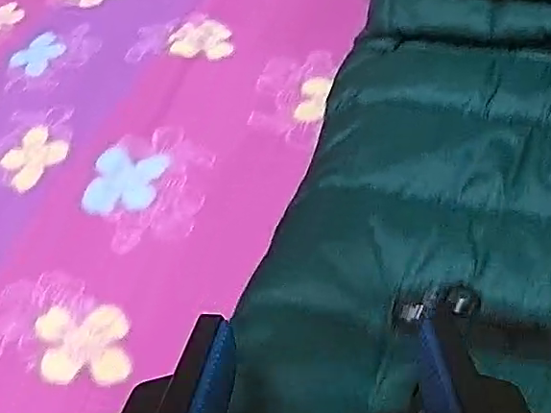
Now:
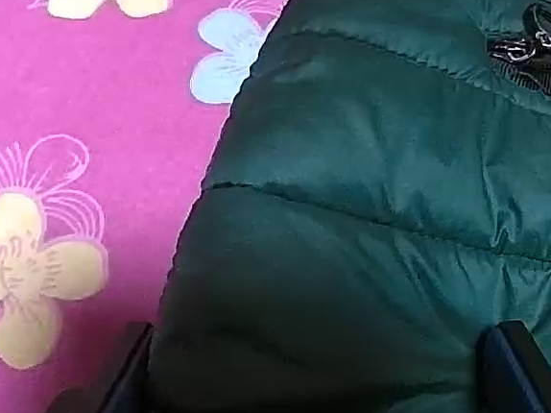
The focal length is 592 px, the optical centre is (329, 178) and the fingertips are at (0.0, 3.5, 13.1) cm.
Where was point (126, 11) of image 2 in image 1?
[97, 378]
